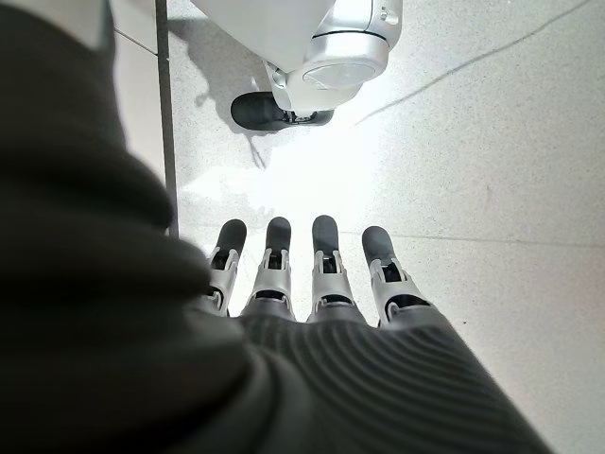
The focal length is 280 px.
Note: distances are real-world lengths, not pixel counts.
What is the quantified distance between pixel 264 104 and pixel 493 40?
1.261 ft

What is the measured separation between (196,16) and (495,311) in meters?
0.770

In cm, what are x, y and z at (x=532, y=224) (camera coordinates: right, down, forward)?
(45.7, -0.8, 49.8)

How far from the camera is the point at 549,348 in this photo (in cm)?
55.6

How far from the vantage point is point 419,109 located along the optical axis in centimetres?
48.2

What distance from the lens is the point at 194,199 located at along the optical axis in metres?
0.546

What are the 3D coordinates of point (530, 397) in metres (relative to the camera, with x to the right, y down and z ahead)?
(0.543, 0.361, 0.587)

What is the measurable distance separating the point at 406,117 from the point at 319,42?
34.1cm

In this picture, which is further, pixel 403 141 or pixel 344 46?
pixel 403 141

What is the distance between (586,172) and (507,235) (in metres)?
0.164

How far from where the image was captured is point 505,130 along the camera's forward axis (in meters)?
0.469

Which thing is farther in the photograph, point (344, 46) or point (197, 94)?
point (197, 94)

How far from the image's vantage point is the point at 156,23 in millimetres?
420

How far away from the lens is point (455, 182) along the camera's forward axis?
497 millimetres

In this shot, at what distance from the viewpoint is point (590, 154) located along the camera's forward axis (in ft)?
1.518

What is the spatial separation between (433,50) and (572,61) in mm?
223

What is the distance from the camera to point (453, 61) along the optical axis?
0.460 metres

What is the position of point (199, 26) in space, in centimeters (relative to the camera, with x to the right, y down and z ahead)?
(-13.2, -34.8, 48.1)

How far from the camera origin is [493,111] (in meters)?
0.466

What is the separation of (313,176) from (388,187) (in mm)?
138

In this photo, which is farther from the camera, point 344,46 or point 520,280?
point 520,280
